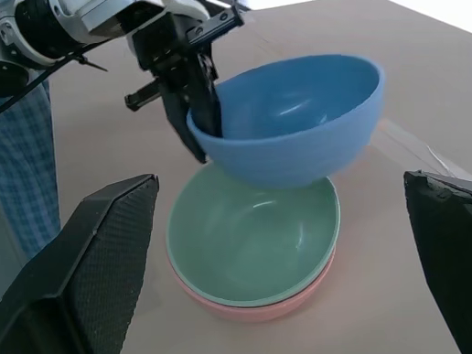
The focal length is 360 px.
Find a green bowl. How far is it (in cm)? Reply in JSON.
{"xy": [248, 246], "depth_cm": 30.6}
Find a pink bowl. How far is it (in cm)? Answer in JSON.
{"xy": [264, 314], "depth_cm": 23.5}
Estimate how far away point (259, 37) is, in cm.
70.4
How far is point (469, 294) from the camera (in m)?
0.070
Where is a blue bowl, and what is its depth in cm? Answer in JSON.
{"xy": [301, 115], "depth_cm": 32.6}
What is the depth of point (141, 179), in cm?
9.3
